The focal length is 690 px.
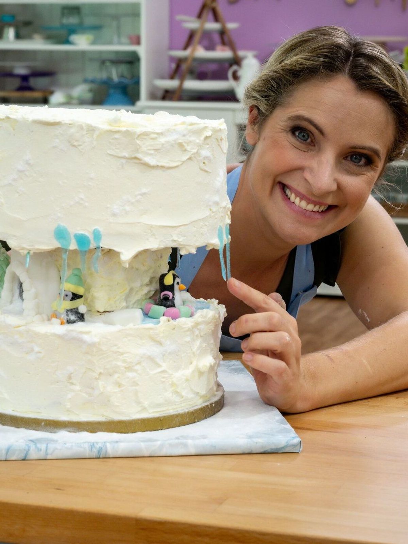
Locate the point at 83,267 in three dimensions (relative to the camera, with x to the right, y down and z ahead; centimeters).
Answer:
(-18, -1, 104)

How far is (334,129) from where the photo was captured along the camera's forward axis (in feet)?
4.02

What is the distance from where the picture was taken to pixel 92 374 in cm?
103

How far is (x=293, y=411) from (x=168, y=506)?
1.29 ft

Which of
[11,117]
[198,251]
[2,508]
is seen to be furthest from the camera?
[198,251]

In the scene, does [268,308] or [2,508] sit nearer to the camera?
[2,508]

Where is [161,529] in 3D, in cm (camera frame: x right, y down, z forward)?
(-5, 29, 79)

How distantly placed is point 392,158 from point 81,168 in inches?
29.1

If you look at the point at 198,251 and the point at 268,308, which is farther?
the point at 198,251

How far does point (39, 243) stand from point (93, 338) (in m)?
0.16

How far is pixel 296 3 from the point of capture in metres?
4.49

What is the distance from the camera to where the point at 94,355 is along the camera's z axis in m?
1.03

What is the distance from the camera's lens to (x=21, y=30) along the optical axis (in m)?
4.74

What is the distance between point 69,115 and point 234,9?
12.7 feet

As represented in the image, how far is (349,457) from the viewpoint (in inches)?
39.4

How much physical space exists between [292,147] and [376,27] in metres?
3.52

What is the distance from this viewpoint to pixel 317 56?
131 centimetres

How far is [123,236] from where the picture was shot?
1013 millimetres

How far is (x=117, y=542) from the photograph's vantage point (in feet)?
2.66

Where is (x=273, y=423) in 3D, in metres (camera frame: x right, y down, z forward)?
(0.11, 0.24, 1.08)

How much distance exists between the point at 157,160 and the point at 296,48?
0.55 metres

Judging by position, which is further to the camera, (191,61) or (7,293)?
(191,61)

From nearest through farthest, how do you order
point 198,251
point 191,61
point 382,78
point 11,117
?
point 11,117 → point 382,78 → point 198,251 → point 191,61
